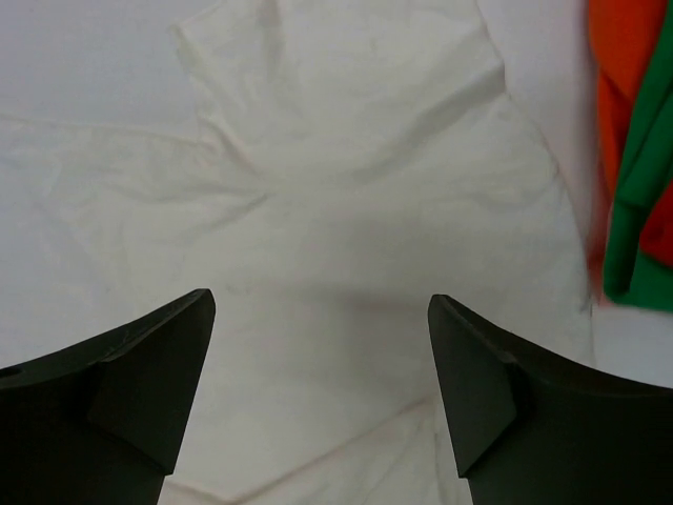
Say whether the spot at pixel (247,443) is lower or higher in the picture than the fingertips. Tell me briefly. In the picture, the spot at pixel (247,443) appears lower than the fingertips.
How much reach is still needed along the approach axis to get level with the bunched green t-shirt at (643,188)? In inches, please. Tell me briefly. Approximately 2.7 inches.
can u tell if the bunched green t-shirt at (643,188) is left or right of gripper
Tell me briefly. Confirmed: right.
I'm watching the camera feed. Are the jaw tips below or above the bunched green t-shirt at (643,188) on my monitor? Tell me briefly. The jaw tips appear below the bunched green t-shirt at (643,188) in the picture.
